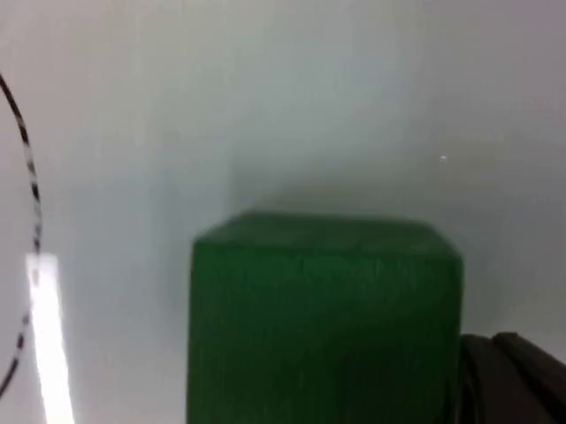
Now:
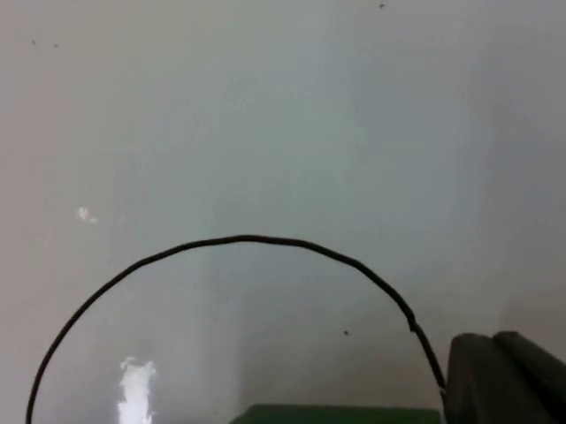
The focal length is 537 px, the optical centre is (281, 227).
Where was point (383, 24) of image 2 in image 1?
out of view
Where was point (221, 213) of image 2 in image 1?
out of view
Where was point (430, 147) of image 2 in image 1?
out of view
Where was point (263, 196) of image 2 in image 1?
out of view
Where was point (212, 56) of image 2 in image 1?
out of view
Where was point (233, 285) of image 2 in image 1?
out of view
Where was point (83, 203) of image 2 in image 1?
out of view
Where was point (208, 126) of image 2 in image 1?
out of view
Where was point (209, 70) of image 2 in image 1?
out of view
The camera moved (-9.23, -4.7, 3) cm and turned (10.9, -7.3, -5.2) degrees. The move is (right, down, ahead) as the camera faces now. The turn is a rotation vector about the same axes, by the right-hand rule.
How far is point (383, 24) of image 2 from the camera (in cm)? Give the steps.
Same point in image 1: out of view, so can't triangulate
Depth by eye ≈ 15.1 cm
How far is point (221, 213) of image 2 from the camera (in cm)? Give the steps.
Same point in image 1: out of view, so can't triangulate
Depth by eye ≈ 16.0 cm
